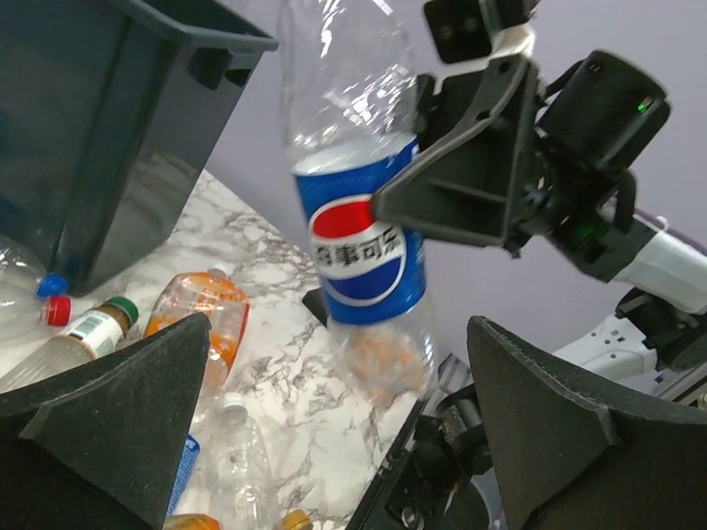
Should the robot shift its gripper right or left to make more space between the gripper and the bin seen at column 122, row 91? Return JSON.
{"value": "right"}

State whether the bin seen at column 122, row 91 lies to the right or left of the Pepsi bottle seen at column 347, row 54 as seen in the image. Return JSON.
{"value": "left"}

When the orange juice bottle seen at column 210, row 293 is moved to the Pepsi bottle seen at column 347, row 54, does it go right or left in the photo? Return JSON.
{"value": "right"}

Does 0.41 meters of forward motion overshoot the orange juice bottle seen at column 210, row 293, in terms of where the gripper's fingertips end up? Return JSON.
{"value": true}

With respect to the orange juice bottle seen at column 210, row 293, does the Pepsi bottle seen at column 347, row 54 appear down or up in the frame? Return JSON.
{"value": "up"}

